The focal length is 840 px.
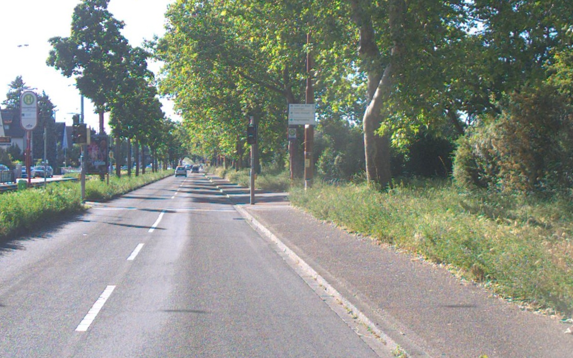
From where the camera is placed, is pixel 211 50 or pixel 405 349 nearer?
pixel 405 349

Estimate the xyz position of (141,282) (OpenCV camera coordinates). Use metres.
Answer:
(-1.92, 1.30, 11.05)

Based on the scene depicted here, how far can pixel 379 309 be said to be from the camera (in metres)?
8.77

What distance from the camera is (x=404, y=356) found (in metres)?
6.98

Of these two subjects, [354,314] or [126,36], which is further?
[126,36]

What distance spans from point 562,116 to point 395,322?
1964 centimetres

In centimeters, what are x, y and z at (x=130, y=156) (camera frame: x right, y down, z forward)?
(-1265, -173, 6764)

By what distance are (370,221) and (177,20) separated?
2700cm

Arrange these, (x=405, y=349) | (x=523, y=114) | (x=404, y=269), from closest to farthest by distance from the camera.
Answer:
(x=405, y=349) → (x=404, y=269) → (x=523, y=114)

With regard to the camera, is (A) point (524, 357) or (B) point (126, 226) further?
(B) point (126, 226)

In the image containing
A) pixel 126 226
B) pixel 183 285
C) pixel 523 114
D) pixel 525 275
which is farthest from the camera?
pixel 523 114

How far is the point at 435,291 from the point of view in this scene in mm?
9847

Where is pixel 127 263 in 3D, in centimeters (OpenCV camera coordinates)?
(-249, 127, 1311)

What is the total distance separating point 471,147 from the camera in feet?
98.5

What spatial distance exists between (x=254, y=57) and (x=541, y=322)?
40.0 metres

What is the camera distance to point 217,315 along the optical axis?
8571mm

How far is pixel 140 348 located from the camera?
708cm

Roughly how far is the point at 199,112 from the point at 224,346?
64910 mm

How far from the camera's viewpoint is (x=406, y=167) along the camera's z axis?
1798 inches

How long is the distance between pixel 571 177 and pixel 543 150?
78.6 inches

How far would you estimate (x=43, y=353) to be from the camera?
6.83m

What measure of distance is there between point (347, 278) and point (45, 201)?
40.0 feet

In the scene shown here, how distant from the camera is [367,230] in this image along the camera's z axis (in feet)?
57.6
